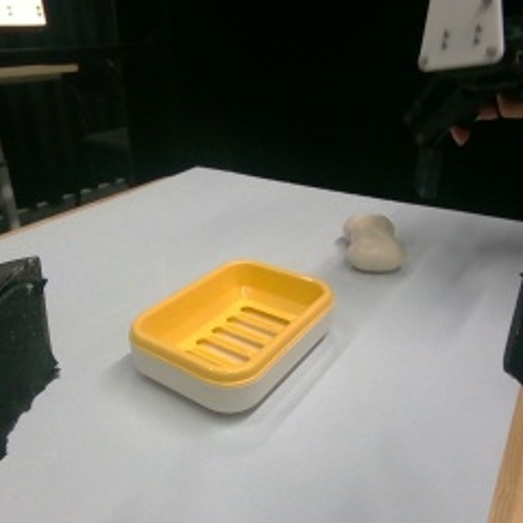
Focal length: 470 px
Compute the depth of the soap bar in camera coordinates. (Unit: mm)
422 millimetres
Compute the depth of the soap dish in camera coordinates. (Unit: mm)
341 millimetres
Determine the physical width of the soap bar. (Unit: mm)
50 millimetres
